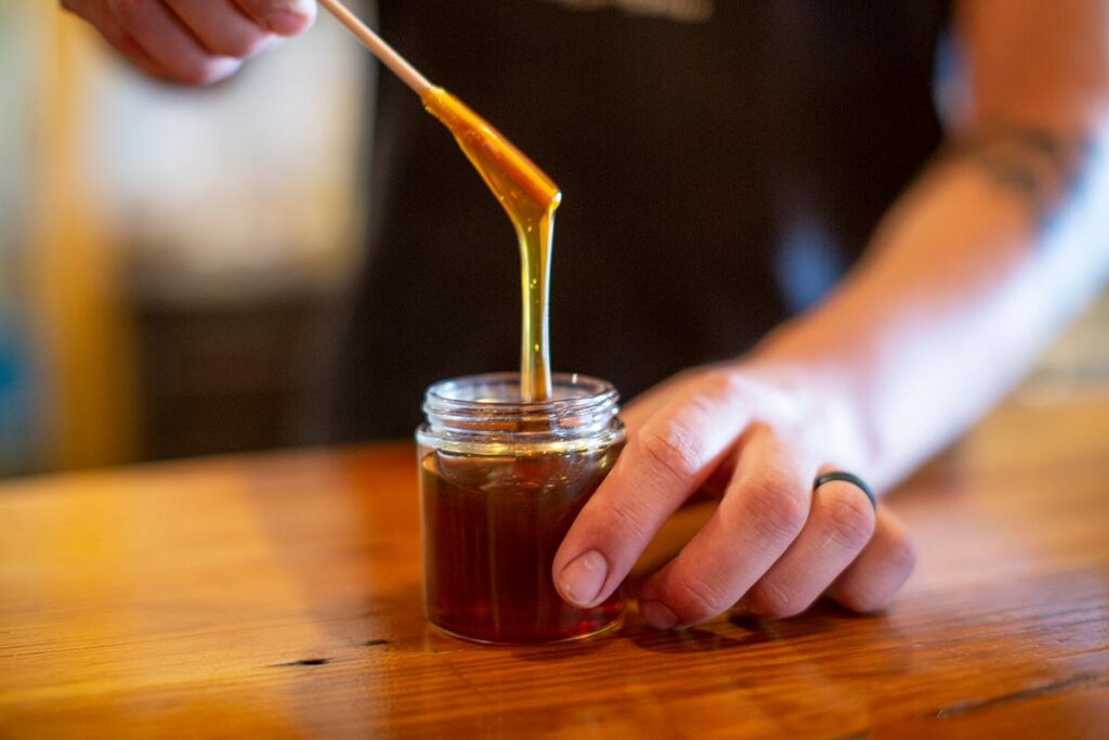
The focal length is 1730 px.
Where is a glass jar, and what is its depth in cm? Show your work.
Location: (509, 502)
Edges: (494, 641), (518, 375)
Apparent size = sqrt((518 - 494)^2 + (641 - 375)^2) = 267 px
Real size ≈ 8.2 cm
Depth = focal length * real size / apparent size = 1730 * 8.2 / 267 = 53.1 cm
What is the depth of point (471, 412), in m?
0.535
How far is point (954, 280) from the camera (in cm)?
69.8
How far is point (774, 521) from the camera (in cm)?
52.6
